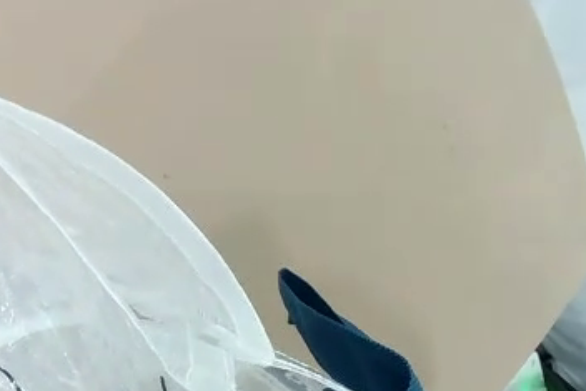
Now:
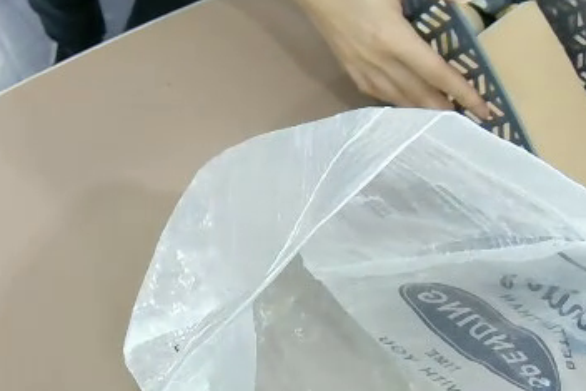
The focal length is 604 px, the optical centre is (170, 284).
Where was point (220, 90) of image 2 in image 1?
out of view
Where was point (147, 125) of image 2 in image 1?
out of view
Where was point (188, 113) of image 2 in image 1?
out of view
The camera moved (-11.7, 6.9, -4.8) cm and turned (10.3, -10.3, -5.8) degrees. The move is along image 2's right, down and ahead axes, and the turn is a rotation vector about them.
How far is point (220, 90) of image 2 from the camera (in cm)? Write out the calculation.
In image 1: out of view, so can't triangulate
Estimated depth ≈ 41.4 cm
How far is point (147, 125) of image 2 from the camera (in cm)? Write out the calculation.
In image 1: out of view, so can't triangulate
Estimated depth ≈ 40.4 cm
